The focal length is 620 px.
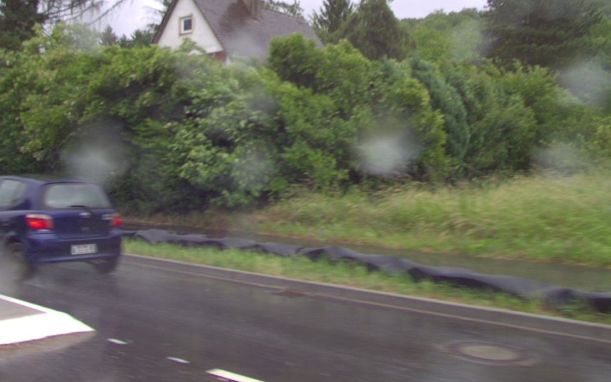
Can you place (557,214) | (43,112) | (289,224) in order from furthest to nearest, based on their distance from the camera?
(43,112) > (289,224) > (557,214)

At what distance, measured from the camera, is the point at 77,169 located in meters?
17.1

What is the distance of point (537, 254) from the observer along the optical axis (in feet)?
34.1

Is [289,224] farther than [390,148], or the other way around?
[390,148]

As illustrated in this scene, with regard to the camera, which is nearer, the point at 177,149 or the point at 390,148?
the point at 177,149

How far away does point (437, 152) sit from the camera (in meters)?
18.3

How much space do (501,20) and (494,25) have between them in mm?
3326

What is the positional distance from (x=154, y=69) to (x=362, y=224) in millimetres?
5869

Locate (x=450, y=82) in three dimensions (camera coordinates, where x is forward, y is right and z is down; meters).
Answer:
(23.87, 5.43, -3.99)

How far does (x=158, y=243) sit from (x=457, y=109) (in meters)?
14.4

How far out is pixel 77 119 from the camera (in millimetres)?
15104

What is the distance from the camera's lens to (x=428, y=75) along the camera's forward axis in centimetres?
2046

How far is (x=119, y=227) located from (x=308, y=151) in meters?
7.65

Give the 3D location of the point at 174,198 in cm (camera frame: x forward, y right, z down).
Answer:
(1478, -316, 17)

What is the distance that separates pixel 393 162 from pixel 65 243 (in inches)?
418

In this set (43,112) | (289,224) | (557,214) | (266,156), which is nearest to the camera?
(557,214)

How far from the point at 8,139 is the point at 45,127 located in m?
3.45

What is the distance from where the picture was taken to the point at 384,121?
17.4 meters

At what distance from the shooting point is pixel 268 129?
1498 centimetres

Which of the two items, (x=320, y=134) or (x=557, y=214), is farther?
(x=320, y=134)

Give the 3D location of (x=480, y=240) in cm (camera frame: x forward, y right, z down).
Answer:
(1128, 304, 84)

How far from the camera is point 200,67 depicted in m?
14.9

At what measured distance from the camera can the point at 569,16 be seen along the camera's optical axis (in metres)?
55.6
